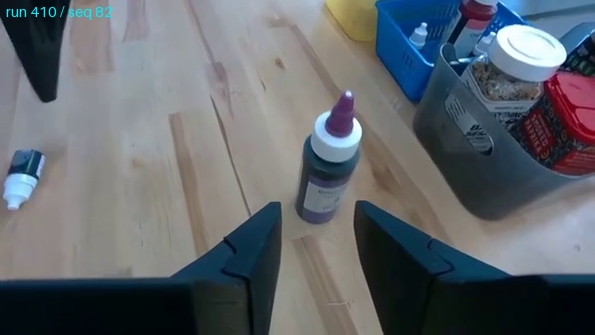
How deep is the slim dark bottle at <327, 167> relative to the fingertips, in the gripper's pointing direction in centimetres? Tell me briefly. Still 6.9 centimeters.
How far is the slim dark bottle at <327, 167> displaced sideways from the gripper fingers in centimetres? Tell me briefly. Maybe 0.8 centimeters to the right.
